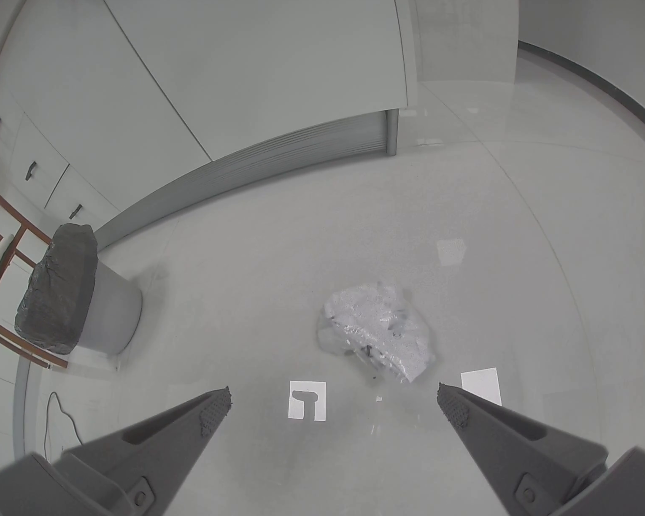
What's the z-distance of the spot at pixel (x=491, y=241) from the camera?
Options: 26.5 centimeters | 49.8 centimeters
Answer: 26.5 centimeters
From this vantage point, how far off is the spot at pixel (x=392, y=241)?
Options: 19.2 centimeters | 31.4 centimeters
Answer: 31.4 centimeters
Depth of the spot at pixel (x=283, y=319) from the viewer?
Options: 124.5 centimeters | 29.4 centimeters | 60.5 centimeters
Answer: 29.4 centimeters
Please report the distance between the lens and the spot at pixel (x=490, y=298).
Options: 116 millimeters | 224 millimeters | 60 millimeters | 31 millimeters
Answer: 224 millimeters
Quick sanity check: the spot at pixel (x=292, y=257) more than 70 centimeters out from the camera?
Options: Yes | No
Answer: No
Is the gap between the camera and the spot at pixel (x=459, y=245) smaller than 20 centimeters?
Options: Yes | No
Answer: No
